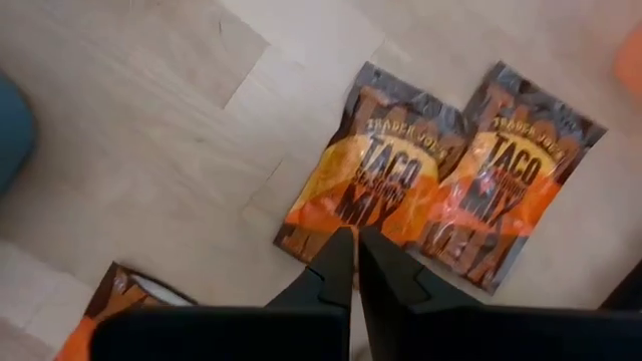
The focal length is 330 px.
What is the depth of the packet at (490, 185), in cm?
20.5
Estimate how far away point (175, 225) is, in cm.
20.2
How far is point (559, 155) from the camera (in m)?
0.20
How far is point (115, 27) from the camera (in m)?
0.18
